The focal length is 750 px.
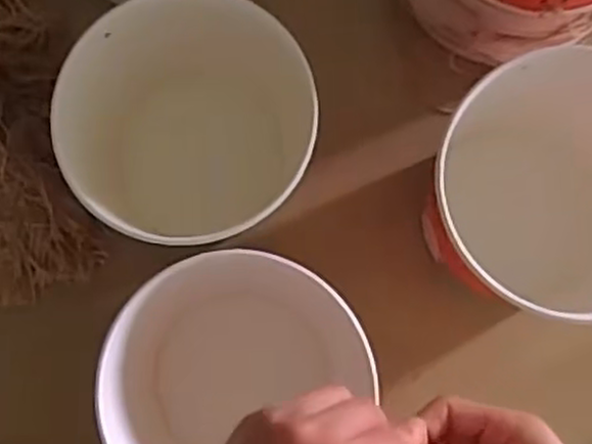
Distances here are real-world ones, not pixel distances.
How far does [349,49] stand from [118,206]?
22.9 centimetres

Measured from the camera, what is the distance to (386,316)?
65.7 centimetres

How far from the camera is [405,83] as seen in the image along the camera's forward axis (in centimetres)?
62.1

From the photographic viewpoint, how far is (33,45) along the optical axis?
21.54 inches

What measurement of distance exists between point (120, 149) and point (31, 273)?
117 mm

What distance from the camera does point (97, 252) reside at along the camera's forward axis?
1.844 ft

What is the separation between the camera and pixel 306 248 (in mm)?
652

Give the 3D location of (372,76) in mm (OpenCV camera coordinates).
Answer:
(59, -121, 626)

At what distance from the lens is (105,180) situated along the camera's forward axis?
561 millimetres

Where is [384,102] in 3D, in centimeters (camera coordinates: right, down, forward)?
(6.9, -9.9, 62.7)

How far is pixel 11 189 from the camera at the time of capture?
53.5 centimetres

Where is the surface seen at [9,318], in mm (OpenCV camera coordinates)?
(-225, 75, 559)

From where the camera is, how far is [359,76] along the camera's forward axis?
0.628 m

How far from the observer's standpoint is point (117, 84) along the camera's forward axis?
1.676 ft
